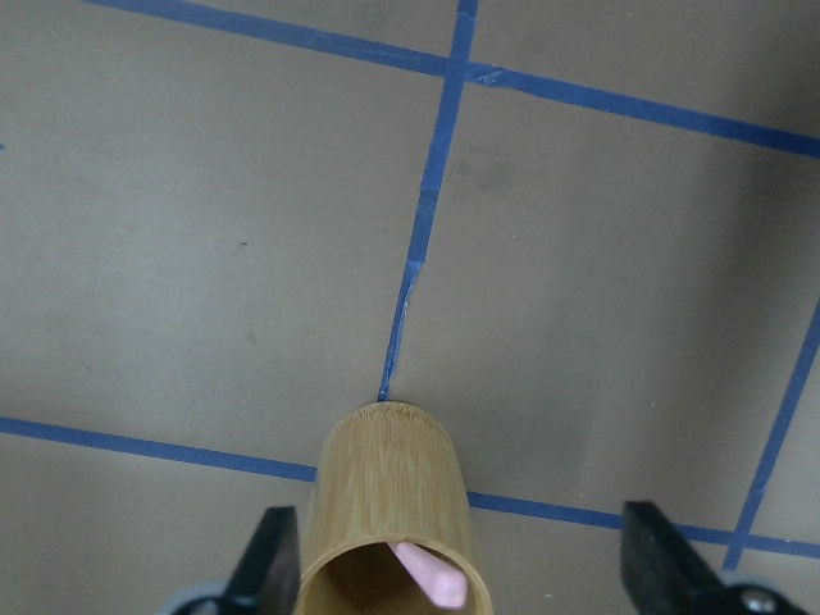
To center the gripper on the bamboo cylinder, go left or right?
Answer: Left
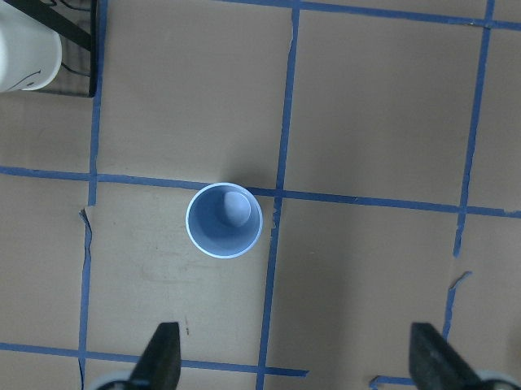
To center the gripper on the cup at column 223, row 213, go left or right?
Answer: Left
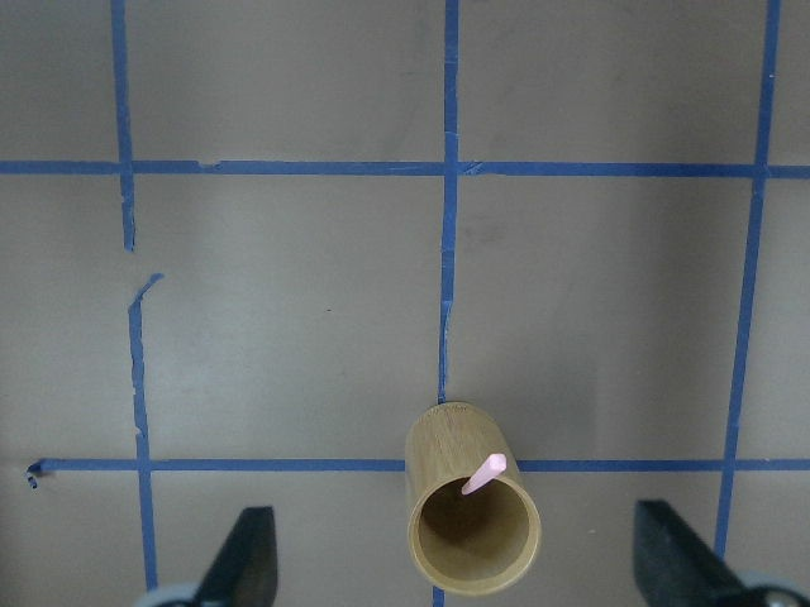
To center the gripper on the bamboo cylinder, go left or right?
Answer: Right
